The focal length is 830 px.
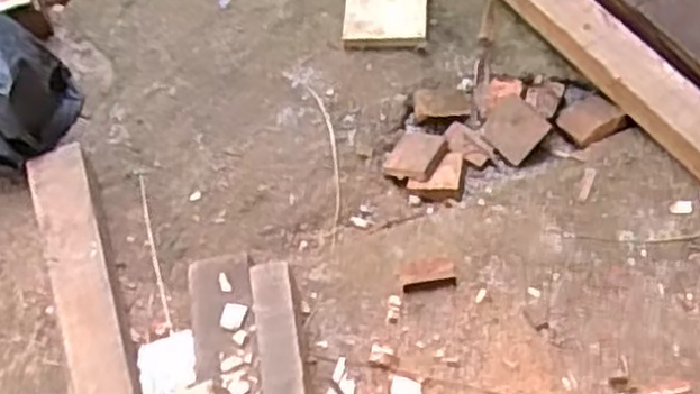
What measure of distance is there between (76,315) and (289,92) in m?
0.347

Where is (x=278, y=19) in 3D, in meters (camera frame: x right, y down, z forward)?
(-0.088, -0.221, 1.054)

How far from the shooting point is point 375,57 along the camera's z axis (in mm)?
1006

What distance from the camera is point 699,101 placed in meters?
0.843

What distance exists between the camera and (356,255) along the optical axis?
2.826ft

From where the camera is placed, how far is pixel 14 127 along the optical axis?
0.906 meters

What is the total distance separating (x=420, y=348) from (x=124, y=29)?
1.871 ft

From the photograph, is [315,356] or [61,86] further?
[61,86]

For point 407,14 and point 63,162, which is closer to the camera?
point 63,162

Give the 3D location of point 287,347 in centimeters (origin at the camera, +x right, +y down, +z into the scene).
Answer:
(-5.6, 13.5, 74.6)

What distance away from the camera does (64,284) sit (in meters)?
0.838

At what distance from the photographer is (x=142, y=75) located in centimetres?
102.3

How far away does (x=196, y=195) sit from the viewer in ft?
3.005

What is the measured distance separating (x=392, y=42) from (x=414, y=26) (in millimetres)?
33

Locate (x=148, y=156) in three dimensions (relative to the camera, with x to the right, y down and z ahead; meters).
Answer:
(-0.224, -0.045, 0.955)

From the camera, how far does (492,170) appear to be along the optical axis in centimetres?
92.4

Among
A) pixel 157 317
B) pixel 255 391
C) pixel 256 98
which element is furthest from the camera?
pixel 256 98

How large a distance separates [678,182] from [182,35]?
0.616 m

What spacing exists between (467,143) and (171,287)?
35.8 cm

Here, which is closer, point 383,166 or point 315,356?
point 315,356

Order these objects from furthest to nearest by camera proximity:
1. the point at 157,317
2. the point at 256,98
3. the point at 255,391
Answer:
the point at 256,98 > the point at 157,317 > the point at 255,391

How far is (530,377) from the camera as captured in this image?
759 mm

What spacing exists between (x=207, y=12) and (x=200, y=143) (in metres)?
0.210
